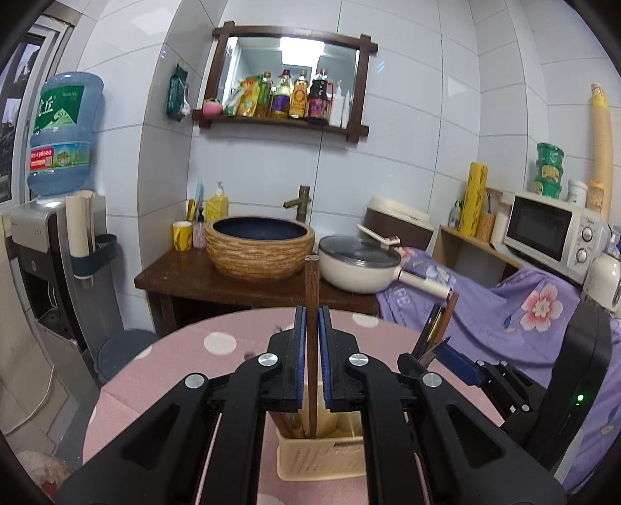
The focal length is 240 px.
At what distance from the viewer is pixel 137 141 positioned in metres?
0.535

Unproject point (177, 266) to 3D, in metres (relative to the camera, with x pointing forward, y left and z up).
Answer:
(0.746, 0.468, -0.054)

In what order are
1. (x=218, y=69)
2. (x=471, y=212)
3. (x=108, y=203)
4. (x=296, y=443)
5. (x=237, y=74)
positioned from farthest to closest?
1. (x=471, y=212)
2. (x=237, y=74)
3. (x=218, y=69)
4. (x=108, y=203)
5. (x=296, y=443)

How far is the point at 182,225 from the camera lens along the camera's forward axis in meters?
0.859

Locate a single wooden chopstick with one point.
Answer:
(311, 295)

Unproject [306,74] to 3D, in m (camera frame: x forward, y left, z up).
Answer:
(0.829, 0.020, 0.765)

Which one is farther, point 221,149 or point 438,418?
point 221,149

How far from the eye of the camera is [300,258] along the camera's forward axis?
73.9 centimetres

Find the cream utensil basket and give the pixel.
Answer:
(322, 459)

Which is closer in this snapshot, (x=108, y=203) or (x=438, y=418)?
(x=438, y=418)

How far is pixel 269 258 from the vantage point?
2.191 feet

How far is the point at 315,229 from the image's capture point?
3.595 ft

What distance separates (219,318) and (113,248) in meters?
0.437

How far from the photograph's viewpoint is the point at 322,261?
2.475ft

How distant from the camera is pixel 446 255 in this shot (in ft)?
3.868

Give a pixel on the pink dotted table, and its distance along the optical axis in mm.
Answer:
[216,341], 448 mm

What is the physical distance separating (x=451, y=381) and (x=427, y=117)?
44.69 inches

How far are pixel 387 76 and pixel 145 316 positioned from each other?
1.473m

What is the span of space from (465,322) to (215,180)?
1.116 m

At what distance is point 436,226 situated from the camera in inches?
45.27
